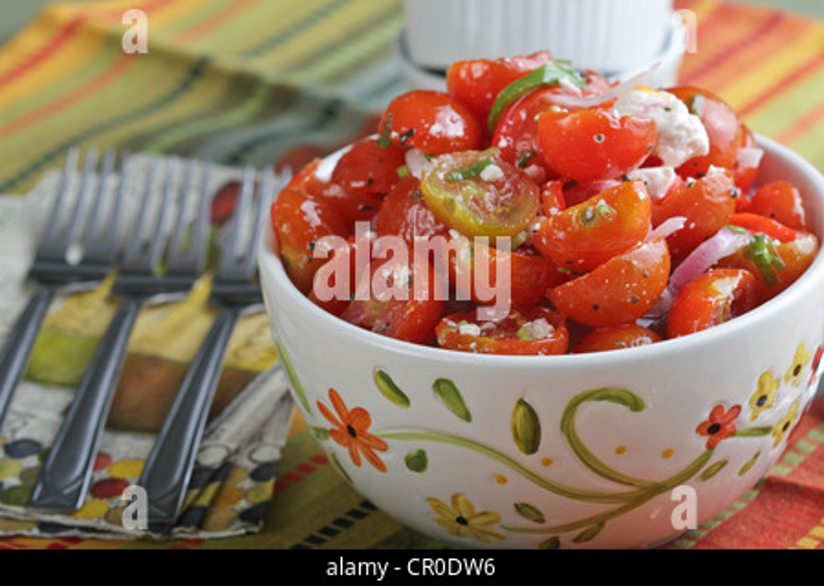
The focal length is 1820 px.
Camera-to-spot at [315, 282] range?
473 mm
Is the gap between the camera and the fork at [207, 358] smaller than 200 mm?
No
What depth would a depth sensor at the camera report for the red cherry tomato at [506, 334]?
449 mm
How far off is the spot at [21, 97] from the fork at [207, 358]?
270 mm
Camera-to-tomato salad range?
456 mm
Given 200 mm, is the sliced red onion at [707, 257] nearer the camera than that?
No
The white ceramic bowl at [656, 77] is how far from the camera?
662 mm
